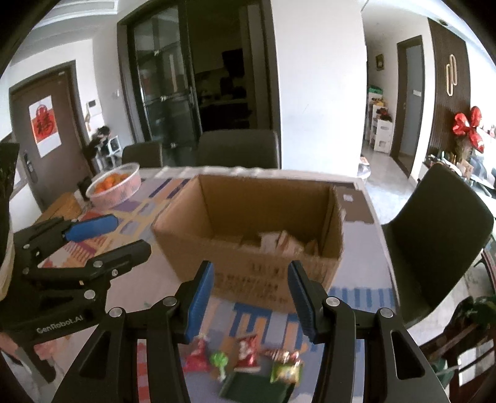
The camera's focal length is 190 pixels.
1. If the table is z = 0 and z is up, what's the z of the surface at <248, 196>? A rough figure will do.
It's 116 millimetres up.
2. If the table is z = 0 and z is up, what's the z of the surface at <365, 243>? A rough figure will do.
It's 0 millimetres up.
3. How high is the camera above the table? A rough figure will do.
It's 291 millimetres up.
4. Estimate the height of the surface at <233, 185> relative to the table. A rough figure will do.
It's 137 millimetres up.
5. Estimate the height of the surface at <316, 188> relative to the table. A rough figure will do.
It's 143 millimetres up.
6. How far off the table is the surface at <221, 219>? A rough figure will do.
Its height is 54 millimetres.
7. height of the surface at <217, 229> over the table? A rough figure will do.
Its height is 25 millimetres.
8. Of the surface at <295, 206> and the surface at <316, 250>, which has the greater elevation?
The surface at <295, 206> is higher.
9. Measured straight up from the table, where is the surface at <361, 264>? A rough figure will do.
Its height is 0 millimetres.
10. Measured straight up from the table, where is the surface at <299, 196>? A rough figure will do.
It's 126 millimetres up.
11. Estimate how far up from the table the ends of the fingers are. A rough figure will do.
The tips are 183 millimetres up.
